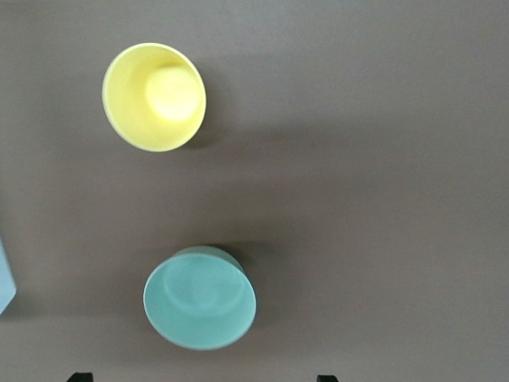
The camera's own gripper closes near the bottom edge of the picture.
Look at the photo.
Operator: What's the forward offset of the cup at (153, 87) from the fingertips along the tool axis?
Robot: 201 mm
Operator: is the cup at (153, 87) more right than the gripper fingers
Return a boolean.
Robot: false
